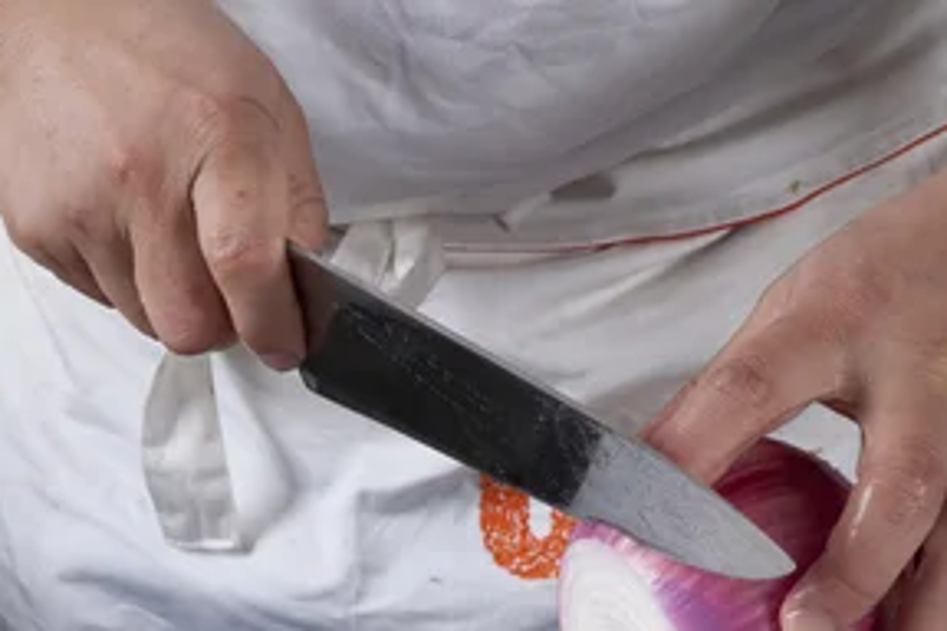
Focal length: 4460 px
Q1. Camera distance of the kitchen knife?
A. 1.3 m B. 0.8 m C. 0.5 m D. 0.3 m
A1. A

